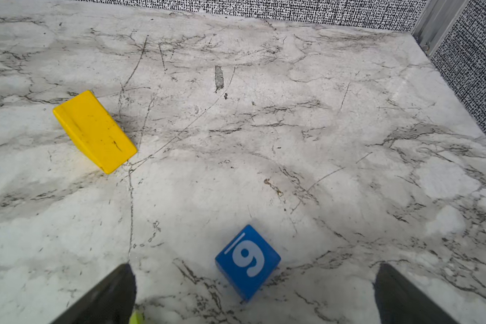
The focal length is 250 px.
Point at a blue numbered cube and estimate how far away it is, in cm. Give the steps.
Pixel: (248, 259)
Opposite edges: (229, 244), (265, 280)
Apparent size = sqrt((265 - 229)^2 + (280 - 244)^2) = 51 px
Actual size ≈ 2.9 cm
Depth = focal length * actual size / apparent size = 250 * 2.9 / 51 = 14.2 cm
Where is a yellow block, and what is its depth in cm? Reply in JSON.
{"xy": [91, 127], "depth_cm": 19.0}
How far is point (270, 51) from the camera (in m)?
0.32
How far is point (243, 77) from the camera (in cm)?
28.4
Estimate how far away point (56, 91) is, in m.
0.25
